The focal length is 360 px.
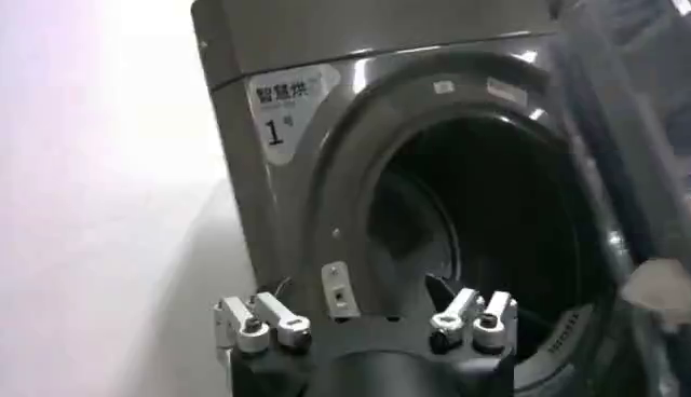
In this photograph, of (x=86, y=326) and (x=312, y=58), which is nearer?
(x=312, y=58)

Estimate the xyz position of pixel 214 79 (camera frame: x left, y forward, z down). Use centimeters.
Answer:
(17.7, 48.6, -16.4)

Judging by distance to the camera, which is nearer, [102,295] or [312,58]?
[312,58]

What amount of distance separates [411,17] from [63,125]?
132.1cm

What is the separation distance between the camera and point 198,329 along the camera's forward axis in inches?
48.80

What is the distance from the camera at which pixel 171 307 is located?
1.233m

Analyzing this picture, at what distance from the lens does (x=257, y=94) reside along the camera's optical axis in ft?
1.497

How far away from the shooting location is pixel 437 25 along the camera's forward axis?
569 millimetres

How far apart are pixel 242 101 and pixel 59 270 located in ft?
3.769

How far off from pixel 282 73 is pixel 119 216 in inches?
42.72

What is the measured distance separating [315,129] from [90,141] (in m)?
1.210

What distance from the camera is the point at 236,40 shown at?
1.527ft

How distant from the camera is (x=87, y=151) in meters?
1.271

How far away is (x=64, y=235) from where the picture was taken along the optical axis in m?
1.204

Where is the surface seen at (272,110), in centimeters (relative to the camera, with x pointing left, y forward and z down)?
(9.0, 45.5, -11.3)

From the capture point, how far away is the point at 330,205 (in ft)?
1.457

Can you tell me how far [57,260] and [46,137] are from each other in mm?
437

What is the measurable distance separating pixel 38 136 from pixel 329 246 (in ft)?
4.458

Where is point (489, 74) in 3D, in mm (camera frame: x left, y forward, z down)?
(-222, 537, -188)

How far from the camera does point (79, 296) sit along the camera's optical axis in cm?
117.9
